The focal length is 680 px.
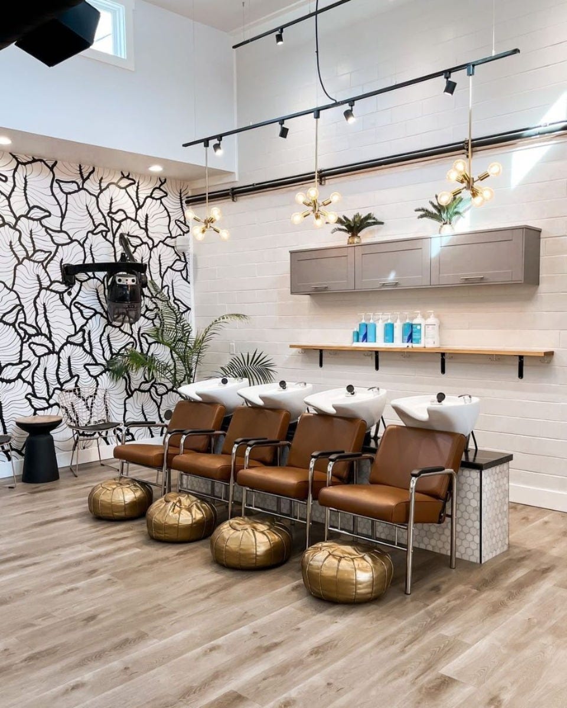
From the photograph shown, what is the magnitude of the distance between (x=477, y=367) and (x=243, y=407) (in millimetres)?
1947

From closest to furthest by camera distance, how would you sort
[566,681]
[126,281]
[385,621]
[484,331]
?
[566,681], [385,621], [484,331], [126,281]

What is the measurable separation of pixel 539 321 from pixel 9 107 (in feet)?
15.1

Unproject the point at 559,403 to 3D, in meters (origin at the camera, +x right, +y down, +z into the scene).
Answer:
(2.08, 0.37, 5.15)

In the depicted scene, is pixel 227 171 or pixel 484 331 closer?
pixel 484 331

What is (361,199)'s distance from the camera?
20.9ft

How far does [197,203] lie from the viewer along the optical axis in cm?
786

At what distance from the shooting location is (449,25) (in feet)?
18.6

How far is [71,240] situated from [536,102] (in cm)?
443

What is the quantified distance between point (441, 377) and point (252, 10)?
13.6 feet

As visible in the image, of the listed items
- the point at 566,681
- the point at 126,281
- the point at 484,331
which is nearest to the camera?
the point at 566,681

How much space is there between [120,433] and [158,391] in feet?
2.11

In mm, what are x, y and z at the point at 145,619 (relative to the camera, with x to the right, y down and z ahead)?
(-681, 1312, 3369)

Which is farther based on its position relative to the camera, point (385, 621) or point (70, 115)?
point (70, 115)

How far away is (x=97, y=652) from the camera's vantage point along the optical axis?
9.97 ft

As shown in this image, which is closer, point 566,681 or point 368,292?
point 566,681

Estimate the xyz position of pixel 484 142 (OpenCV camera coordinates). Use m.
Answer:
(1.60, -1.69, 5.45)

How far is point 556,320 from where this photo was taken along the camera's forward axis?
16.8 feet

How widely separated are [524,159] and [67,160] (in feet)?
14.0

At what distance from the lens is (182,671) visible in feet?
9.37

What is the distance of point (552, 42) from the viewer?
5102 millimetres

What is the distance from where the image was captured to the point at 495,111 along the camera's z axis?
5418 mm

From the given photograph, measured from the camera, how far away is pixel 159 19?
6.70 meters
